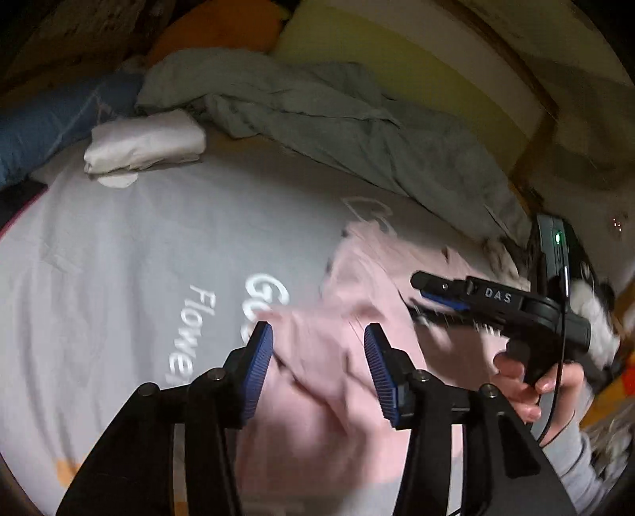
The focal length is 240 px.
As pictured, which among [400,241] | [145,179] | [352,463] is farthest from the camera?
[400,241]

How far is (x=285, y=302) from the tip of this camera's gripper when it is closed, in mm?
79

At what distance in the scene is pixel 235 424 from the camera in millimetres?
64

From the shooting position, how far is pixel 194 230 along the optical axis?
0.219 m

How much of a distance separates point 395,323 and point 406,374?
13.2 cm

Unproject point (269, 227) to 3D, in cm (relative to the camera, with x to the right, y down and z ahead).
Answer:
(-5.2, -4.2, 26.9)

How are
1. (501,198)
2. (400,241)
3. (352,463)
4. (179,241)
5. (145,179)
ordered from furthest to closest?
(501,198), (400,241), (145,179), (179,241), (352,463)

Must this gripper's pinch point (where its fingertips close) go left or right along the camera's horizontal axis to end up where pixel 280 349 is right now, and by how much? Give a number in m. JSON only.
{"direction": "left", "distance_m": 0.024}

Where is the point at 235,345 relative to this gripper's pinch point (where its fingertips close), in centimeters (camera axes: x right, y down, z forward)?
(-5.7, 2.2, 2.8)

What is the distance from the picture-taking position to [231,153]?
14.70 inches

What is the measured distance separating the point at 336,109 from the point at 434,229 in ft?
1.254

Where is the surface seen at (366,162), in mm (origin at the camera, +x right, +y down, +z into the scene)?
(119, -243, 534)

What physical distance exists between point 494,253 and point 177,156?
2.309 ft

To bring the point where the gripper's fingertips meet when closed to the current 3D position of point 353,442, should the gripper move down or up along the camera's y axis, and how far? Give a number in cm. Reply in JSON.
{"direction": "down", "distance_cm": 8.4}

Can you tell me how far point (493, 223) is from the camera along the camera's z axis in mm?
592

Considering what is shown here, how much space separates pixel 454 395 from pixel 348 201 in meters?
0.390

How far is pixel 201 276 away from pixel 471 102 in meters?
1.297

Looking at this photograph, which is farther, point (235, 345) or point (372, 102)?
point (372, 102)

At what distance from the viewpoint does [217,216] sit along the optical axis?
0.244 m

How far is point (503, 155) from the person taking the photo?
97.5 cm

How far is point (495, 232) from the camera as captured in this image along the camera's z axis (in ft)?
1.893

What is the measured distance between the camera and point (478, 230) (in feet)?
1.844

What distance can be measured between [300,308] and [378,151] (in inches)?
19.04

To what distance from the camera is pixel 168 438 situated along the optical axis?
0.051 meters

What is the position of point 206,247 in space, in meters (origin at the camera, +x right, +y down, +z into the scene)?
(-0.102, -0.016, 0.210)

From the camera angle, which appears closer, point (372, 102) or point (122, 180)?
point (122, 180)

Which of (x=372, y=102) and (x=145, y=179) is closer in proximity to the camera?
(x=145, y=179)
